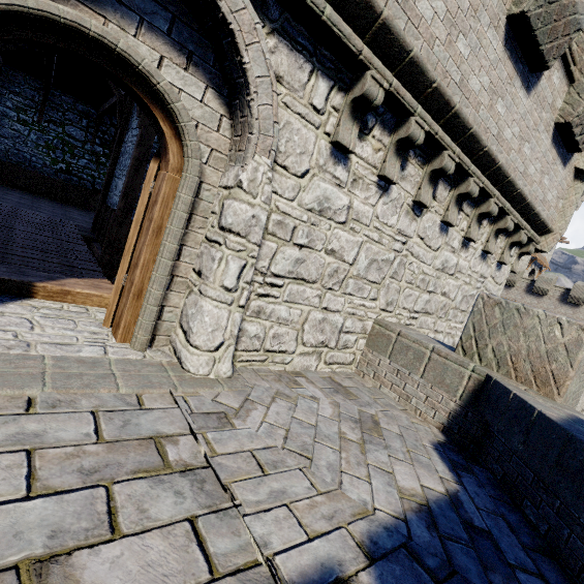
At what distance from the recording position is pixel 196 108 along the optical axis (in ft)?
11.4

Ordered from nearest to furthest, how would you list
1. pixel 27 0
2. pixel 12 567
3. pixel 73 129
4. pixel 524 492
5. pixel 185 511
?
pixel 12 567, pixel 185 511, pixel 27 0, pixel 524 492, pixel 73 129

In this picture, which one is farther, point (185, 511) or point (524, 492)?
point (524, 492)

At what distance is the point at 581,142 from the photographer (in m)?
7.03

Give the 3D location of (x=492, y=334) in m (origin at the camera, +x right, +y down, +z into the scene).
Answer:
(2.81, 0.59, 4.58)

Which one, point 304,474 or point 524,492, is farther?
point 524,492

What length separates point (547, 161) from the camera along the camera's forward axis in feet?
23.0

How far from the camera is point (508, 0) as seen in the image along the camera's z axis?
4669mm

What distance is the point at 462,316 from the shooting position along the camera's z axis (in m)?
7.76

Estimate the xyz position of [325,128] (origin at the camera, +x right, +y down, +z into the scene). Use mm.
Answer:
(405, -1992, 4008)

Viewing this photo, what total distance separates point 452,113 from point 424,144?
1.79 feet

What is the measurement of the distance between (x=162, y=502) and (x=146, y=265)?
249cm

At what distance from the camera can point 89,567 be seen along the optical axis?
5.17 feet

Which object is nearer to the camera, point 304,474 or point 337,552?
point 337,552

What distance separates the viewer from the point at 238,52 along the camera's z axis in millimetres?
3092

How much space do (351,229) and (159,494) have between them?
12.7ft

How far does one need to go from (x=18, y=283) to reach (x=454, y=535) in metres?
5.25

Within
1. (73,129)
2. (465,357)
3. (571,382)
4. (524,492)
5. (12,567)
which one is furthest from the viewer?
(73,129)

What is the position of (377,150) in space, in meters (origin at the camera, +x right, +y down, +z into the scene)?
(1.21, -1.99, 4.61)

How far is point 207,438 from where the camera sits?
9.07 ft

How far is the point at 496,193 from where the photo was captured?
6.30m

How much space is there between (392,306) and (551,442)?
3.26m

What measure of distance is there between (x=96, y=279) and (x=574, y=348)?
21.8 feet
